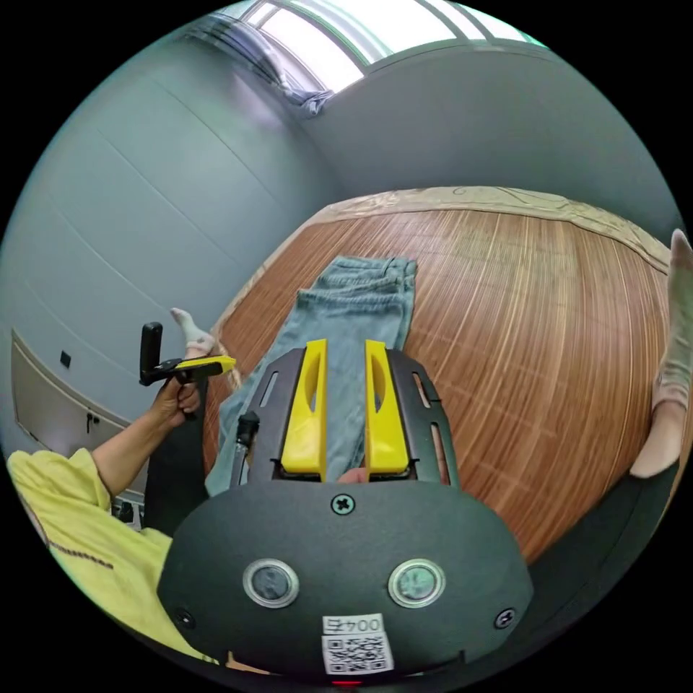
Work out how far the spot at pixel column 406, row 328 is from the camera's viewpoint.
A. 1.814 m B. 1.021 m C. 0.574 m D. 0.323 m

D. 0.323 m

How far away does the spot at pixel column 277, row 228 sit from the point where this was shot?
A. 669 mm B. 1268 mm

B. 1268 mm

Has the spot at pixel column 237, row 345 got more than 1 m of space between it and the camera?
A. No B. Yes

A. No

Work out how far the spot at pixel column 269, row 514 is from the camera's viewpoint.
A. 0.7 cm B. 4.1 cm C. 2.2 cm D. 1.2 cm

B. 4.1 cm

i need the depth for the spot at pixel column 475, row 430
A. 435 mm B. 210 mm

B. 210 mm

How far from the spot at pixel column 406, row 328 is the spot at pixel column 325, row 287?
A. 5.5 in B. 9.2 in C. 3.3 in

B. 9.2 in

